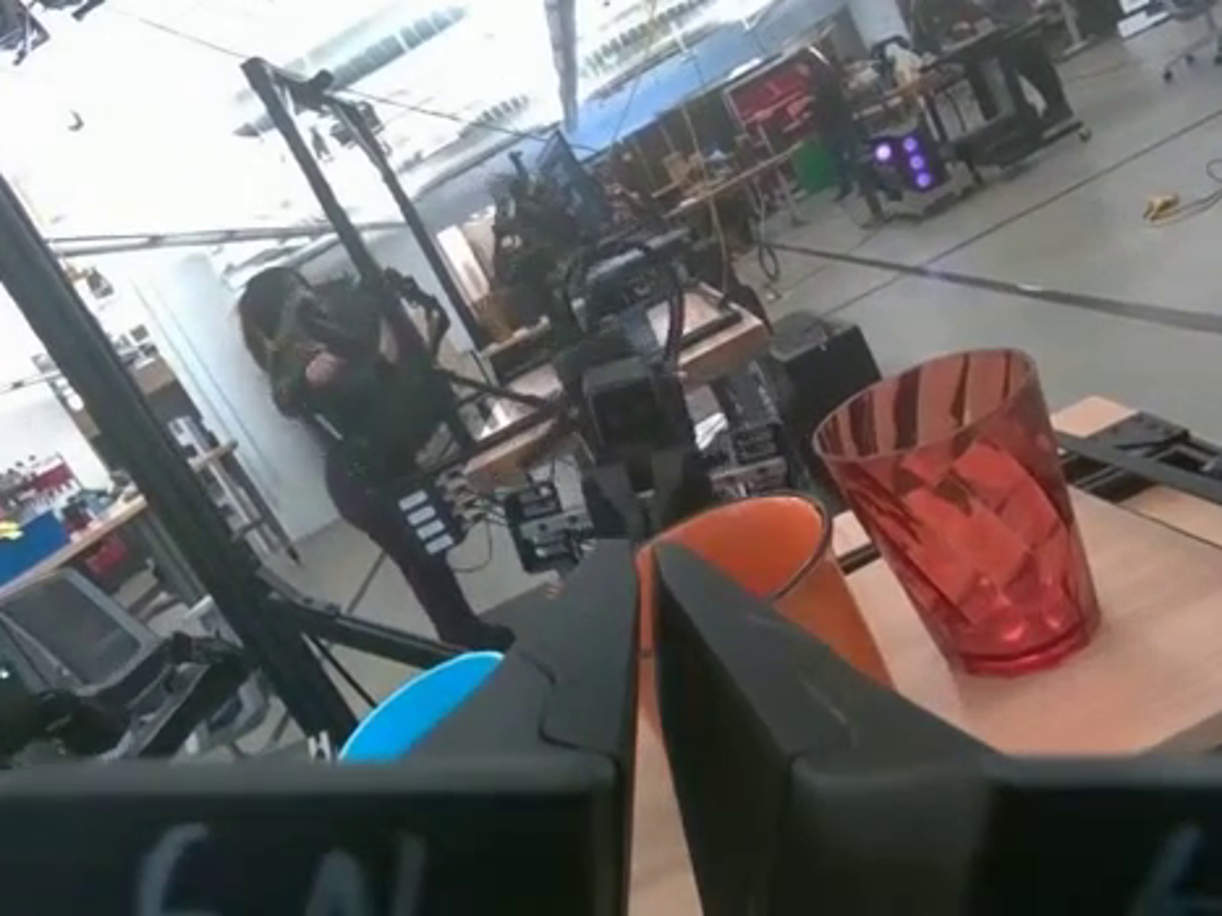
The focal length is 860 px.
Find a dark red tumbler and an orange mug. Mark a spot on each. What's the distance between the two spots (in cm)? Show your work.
Dark red tumbler: at (935, 443), depth ≈ 31.7 cm
Orange mug: at (762, 537), depth ≈ 37.9 cm
Offset across the image ≈ 6.6 cm
Depth offset = 37.9 - 31.7 = 6.2 cm
Total distance = sqrt(offset across the image^2 + depth offset^2) = sqrt(6.6^2 + 6.2^2) = 9.1 cm
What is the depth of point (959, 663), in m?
0.35
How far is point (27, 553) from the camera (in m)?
3.47
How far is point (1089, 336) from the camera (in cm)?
292.0
